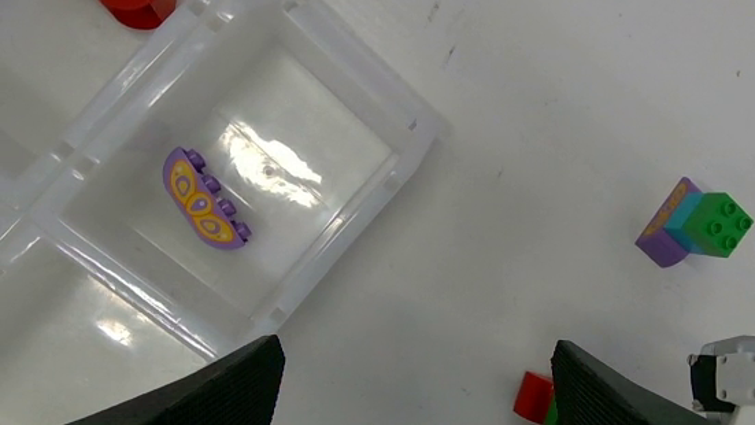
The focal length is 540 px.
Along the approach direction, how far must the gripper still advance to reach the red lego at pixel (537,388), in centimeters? I'd say 10.8 centimeters.
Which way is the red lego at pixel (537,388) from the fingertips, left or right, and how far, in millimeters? About 78 millimeters to the right.
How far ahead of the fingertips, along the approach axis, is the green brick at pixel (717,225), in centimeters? It's 17.3 centimeters.
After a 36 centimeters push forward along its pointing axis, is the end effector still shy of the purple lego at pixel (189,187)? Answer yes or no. No.
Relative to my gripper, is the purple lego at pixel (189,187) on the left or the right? Left, that's it.
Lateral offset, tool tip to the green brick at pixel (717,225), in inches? Something like 7.4 inches to the right.
